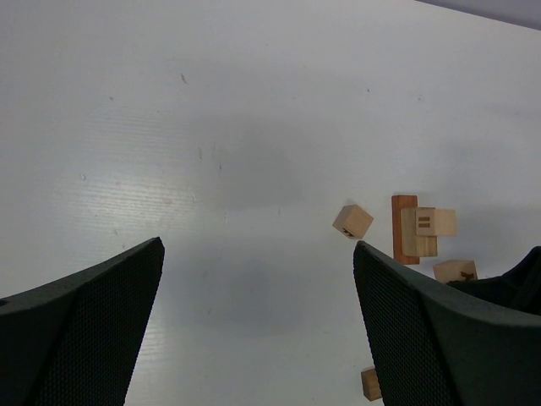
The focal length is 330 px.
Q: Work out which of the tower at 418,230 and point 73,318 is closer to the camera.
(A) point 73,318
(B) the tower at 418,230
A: A
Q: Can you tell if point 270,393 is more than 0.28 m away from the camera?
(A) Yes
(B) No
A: A
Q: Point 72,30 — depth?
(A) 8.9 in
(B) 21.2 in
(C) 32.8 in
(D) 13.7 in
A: D
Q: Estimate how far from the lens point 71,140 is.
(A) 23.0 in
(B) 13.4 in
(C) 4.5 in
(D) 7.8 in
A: B
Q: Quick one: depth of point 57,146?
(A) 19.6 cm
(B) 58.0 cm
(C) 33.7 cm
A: C
